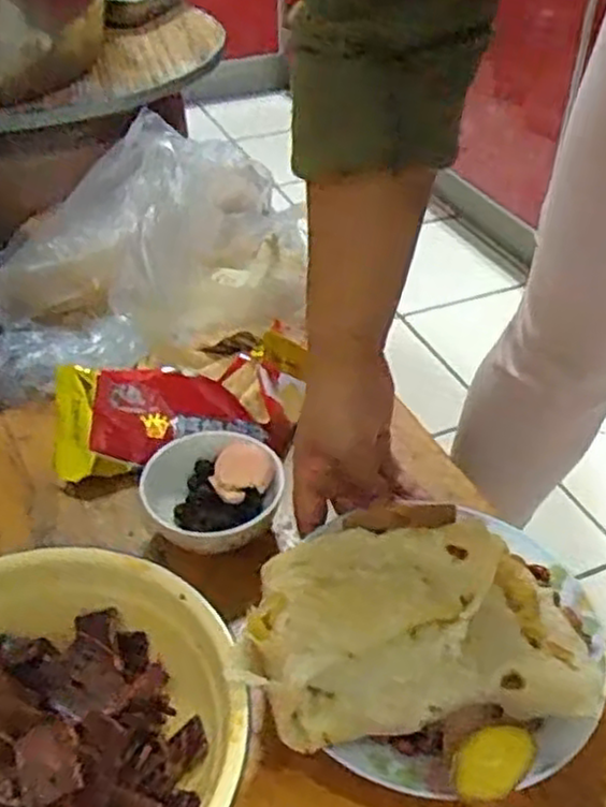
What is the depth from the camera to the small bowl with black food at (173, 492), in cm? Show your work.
Opposite edges: (138, 492), (284, 492)
True size parallel to the image plane ~ 10.3 cm
Size in pixels = 284 - 138 = 146 px
Focal length ~ 790 px
Depth = focal length * true size / size in pixels = 790 * 10.3 / 146 = 55.7 cm
